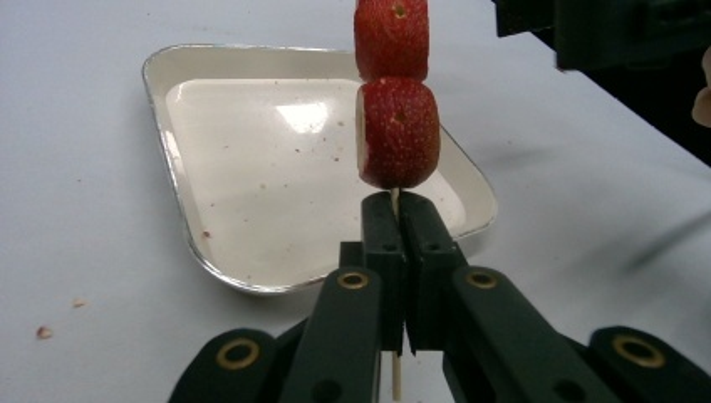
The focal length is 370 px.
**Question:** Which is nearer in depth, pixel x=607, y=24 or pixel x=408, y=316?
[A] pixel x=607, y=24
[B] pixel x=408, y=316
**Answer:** [B] pixel x=408, y=316

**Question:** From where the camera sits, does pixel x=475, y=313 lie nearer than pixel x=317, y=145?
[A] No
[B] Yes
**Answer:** [B] Yes

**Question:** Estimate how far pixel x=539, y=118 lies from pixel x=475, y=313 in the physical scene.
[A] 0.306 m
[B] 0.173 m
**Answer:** [A] 0.306 m

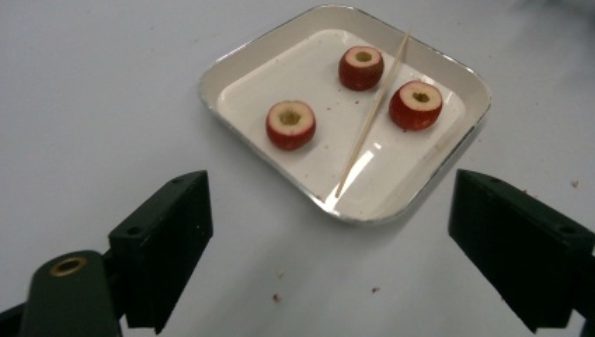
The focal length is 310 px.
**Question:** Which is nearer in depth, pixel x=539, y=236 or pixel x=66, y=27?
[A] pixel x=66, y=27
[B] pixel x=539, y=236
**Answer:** [B] pixel x=539, y=236

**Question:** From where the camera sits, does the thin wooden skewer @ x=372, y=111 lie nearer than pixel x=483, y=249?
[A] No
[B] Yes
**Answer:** [A] No

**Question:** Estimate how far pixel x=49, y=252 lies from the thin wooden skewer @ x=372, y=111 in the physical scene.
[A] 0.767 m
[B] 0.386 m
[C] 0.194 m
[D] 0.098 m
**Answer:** [C] 0.194 m

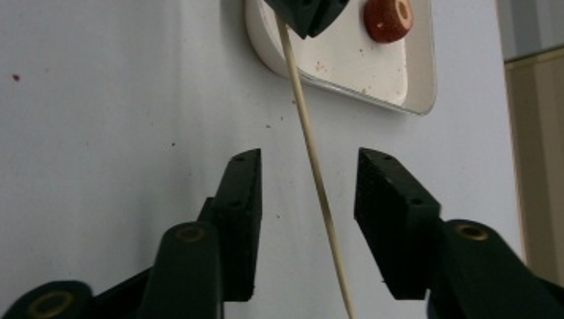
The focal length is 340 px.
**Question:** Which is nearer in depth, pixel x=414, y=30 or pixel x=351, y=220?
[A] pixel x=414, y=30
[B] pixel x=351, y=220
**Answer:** [B] pixel x=351, y=220

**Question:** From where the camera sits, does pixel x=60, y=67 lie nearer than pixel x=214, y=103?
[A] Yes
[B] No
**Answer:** [A] Yes

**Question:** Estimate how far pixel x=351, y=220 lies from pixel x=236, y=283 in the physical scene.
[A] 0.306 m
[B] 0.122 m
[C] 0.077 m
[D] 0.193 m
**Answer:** [B] 0.122 m

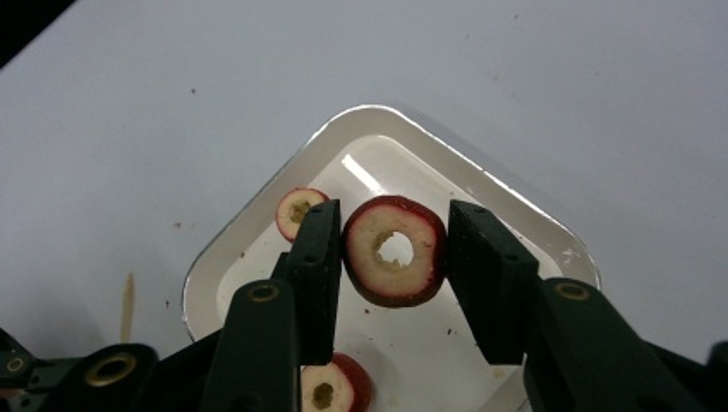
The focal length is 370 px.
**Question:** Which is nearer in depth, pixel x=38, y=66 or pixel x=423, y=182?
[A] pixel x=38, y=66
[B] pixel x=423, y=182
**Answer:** [B] pixel x=423, y=182

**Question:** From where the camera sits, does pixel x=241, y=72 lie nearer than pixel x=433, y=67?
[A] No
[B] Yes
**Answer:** [A] No

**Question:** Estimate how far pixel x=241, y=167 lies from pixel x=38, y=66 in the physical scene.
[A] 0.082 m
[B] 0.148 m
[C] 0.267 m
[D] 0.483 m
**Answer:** [C] 0.267 m

